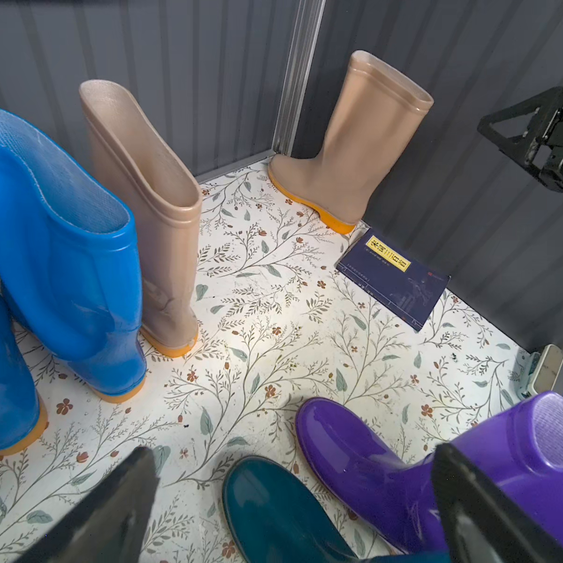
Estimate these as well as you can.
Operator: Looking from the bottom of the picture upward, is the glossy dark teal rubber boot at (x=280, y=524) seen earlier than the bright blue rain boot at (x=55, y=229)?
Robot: yes
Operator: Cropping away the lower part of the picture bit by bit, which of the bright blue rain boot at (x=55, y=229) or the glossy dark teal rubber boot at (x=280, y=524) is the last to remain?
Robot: the bright blue rain boot
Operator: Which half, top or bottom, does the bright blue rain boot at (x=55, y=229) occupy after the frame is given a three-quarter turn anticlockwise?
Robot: top
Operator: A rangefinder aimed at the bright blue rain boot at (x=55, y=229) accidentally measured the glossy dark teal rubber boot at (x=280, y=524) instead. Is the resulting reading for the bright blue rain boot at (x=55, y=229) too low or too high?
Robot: too high
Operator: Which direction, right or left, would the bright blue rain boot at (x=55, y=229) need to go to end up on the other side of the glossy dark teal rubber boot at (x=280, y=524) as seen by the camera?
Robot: right
